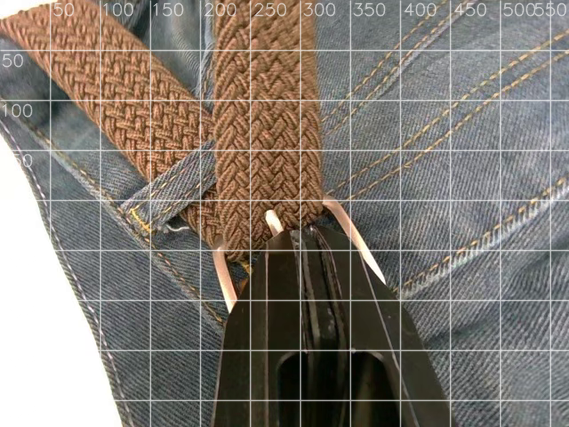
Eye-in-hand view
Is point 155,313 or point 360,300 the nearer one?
Point 360,300.
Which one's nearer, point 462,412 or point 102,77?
Point 462,412.
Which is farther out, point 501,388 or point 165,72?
Point 165,72.
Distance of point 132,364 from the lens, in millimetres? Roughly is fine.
96 mm.
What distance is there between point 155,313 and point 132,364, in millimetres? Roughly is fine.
15 mm.
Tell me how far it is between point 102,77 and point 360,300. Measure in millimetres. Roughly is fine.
105 mm.
